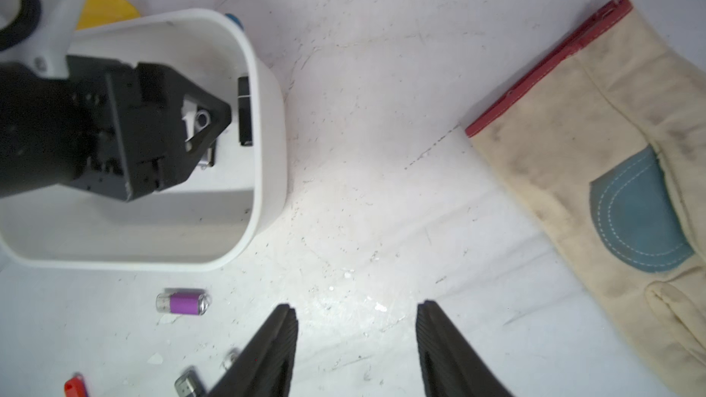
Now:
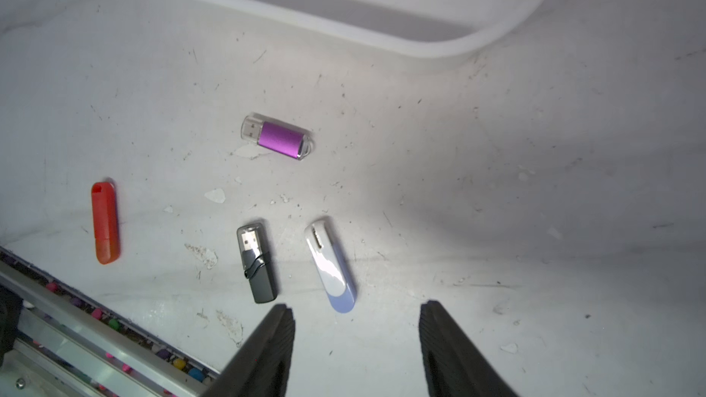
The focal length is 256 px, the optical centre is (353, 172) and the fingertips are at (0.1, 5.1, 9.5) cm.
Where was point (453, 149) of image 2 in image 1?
[299, 271]
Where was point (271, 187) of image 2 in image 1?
[192, 339]
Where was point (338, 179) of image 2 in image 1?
[233, 318]
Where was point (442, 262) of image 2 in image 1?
[319, 355]
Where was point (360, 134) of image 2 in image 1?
[238, 280]
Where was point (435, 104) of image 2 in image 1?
[278, 244]
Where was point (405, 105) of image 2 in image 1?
[259, 250]
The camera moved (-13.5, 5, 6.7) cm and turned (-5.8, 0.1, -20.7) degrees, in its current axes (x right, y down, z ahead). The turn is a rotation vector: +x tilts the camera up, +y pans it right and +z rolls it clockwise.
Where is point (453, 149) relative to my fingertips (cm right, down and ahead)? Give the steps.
In image 1: (299, 271)
Lens distortion: small
Corrected for the turn = (299, 271) rotated by (5.8, -0.1, 20.7) degrees = (274, 218)
Disparity in x = 274 − 453 = -179 px
Pixels from centre = 274 − 353 = -79 px
Depth = (focal length × move right − pixels from centre × move ahead) / disparity = (256 × (-13.5) − (-79) × 6.7) / (-179) = (-3456 − (-529.3)) / (-179) = -2926.7 / (-179) = 16.4 cm
Right of the camera ≈ 6.4 cm
Down from the camera ≈ -1.3 cm
From the fingertips = (right, down, depth) − fingertips = (6.4, -1.3, 16.4) − (0.1, 5.1, 9.5) = (6.3, -6.4, 6.9) cm
Between the fingers? no
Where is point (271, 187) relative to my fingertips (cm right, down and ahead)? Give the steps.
In image 1: (192, 339)
Lens distortion: small
Corrected for the turn = (192, 339) rotated by (5.8, -0.1, 20.7) degrees = (157, 242)
Disparity in x = 157 − 271 = -114 px
Pixels from centre = 157 − 353 = -196 px
Depth = (focal length × move right − pixels from centre × move ahead) / disparity = (256 × (-13.5) − (-196) × 6.7) / (-114) = (-3456 − (-1313.2)) / (-114) = -2142.8 / (-114) = 18.8 cm
Right of the camera = (x − centre x) × depth / focal length = (271 − 353) × 18.8 / 256 = -6.0 cm
Down from the camera = (y − centre y) × depth / focal length = (187 − 172) × 18.8 / 256 = 1.1 cm
From the fingertips = (right, down, depth) − fingertips = (-6.0, 1.1, 18.8) − (0.1, 5.1, 9.5) = (-6.1, -4.0, 9.3) cm
Between the fingers? no
